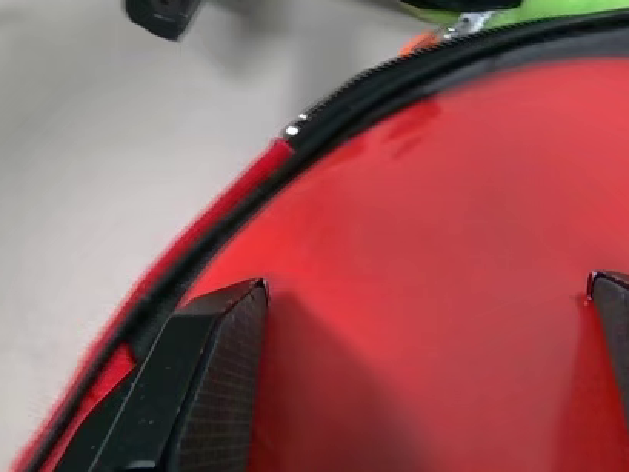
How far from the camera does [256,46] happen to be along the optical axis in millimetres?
185

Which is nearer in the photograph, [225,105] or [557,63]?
[557,63]

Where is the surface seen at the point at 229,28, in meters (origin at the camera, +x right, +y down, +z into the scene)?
(-0.026, -0.064, 0.191)

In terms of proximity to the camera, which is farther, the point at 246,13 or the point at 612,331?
the point at 246,13

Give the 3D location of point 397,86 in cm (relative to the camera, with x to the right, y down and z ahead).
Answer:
(1.8, -3.2, 12.9)

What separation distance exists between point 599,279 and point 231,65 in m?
0.125

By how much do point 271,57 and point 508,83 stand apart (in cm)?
8.0

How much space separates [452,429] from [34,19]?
188 millimetres

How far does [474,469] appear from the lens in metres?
0.091

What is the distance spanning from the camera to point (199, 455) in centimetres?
6.8

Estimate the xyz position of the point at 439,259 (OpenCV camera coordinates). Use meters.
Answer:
(0.023, 0.004, 0.108)

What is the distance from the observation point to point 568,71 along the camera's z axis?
12.7 cm

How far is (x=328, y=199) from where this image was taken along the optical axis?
0.116 meters

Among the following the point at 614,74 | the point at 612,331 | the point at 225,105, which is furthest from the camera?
the point at 225,105

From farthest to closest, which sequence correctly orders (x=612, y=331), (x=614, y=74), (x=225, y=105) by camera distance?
1. (x=225, y=105)
2. (x=614, y=74)
3. (x=612, y=331)

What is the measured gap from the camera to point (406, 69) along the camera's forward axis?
5.12 inches

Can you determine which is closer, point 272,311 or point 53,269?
point 272,311

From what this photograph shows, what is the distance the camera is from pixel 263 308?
0.103 m

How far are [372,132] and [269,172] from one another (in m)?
0.022

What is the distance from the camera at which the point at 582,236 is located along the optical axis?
0.108 meters

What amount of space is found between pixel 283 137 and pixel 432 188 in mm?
33

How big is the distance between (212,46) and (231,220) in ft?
0.276

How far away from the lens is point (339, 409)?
0.097 meters
